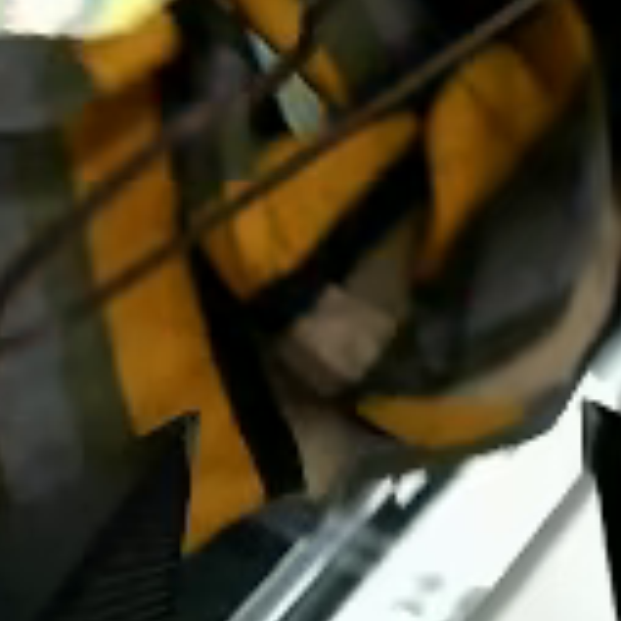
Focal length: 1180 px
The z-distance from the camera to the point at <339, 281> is 13.8 inches.
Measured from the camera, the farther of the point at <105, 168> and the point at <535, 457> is the point at <535, 457>.
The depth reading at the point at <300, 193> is 13.9 inches.
